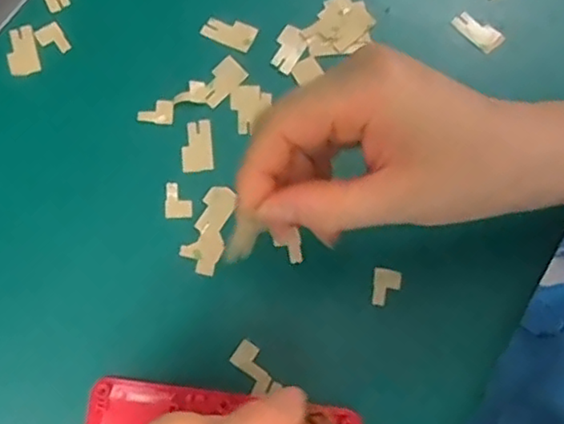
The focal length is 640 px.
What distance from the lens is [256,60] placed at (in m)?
0.347

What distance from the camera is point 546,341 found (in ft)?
1.267

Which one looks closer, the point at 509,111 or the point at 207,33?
the point at 509,111

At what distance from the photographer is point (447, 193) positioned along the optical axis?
0.783 ft

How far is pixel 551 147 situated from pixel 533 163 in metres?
0.012

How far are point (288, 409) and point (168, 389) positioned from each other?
111 mm

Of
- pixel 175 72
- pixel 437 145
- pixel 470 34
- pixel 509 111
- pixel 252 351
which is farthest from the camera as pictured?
pixel 470 34

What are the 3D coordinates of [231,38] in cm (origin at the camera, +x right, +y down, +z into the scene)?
(-2.8, -9.4, 34.7)

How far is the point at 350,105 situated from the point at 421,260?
125mm

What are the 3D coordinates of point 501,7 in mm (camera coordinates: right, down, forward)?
(122, -115, 382)

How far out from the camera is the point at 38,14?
331 millimetres

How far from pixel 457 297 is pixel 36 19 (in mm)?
260

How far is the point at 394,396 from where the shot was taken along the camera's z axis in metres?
0.328

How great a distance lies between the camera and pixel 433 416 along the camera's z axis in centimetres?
32.2

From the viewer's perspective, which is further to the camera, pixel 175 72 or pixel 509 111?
pixel 175 72

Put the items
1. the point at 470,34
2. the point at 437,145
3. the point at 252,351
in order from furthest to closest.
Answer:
the point at 470,34, the point at 252,351, the point at 437,145

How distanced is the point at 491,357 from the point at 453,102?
0.480ft

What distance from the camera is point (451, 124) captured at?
0.745ft

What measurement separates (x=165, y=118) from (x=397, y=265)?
0.139 metres

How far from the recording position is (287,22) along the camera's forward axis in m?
0.357

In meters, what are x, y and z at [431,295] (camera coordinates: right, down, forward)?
(0.072, 0.041, 0.325)

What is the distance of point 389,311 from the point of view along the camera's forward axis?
328mm

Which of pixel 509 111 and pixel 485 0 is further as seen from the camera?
pixel 485 0
